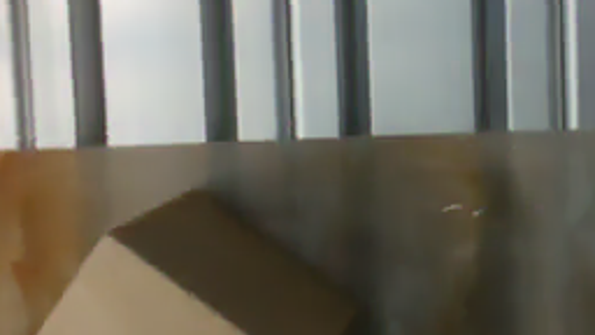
Find the depth of point column 226, row 15.
Approx. 12.2 in.
Report the depth value at point column 180, row 201.
Approx. 11.9 in.
depth from camera for point column 15, row 19
Approx. 12.9 in.
What's the distance to point column 240, row 238 from the camera position?
Approx. 12.0 in.
Depth of point column 22, row 115 from the viewer?
Approx. 13.1 in.
